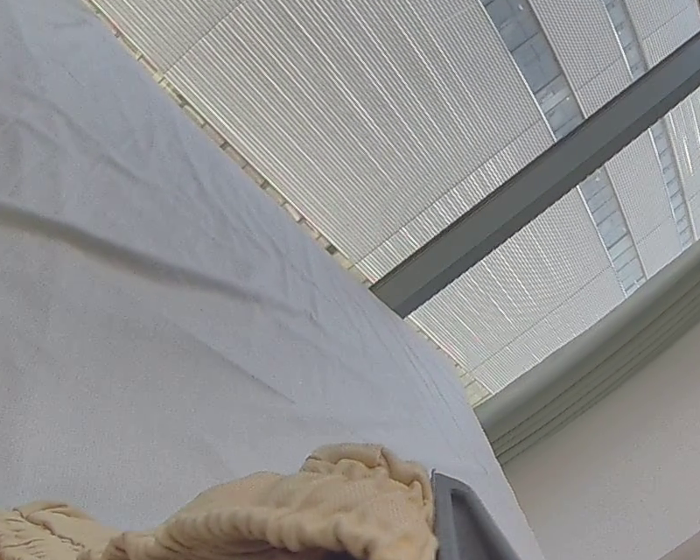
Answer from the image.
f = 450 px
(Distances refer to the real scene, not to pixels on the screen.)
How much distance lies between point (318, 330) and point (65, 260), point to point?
About 52.6 centimetres apart.
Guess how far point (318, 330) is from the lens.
89.3 centimetres.
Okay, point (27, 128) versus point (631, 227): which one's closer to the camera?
point (27, 128)
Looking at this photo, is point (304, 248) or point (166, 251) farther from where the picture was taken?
Farther: point (304, 248)
